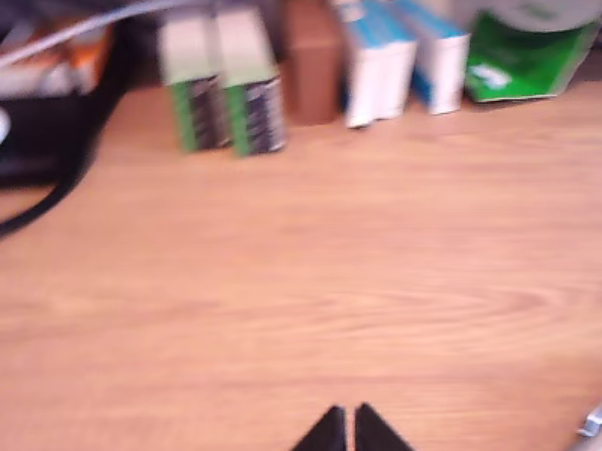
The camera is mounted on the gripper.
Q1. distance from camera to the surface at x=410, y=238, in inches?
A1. 13.7 inches

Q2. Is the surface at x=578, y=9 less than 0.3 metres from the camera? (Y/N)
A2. N

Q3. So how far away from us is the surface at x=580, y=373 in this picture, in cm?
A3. 26.2 centimetres

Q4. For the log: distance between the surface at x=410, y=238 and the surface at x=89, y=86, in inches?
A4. 10.1 inches

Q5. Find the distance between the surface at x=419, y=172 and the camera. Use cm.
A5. 40.4 centimetres

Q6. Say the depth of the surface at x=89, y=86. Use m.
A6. 0.478 metres

